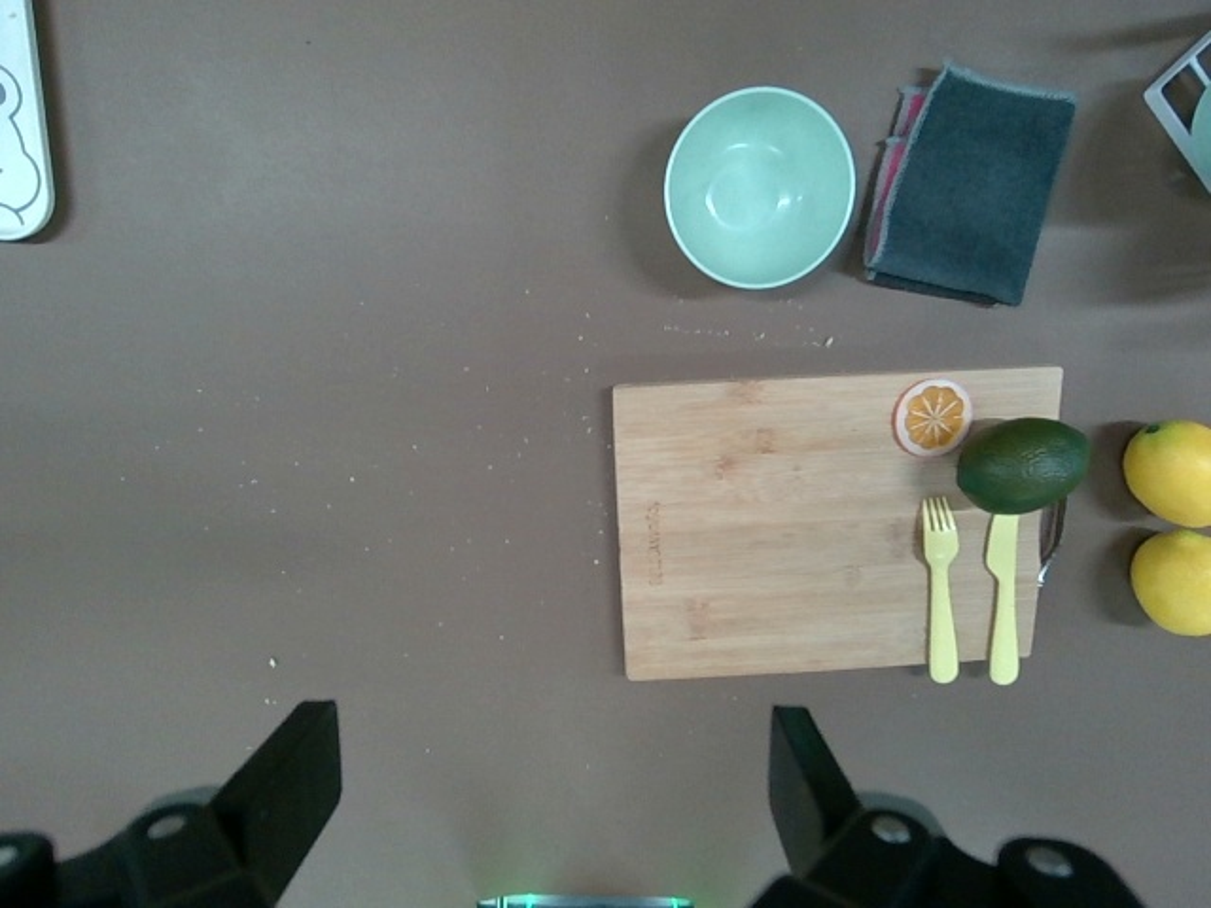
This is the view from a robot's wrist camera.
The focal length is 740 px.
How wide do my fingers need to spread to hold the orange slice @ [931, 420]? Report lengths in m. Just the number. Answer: 0.057
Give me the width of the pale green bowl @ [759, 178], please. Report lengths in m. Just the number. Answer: 0.120
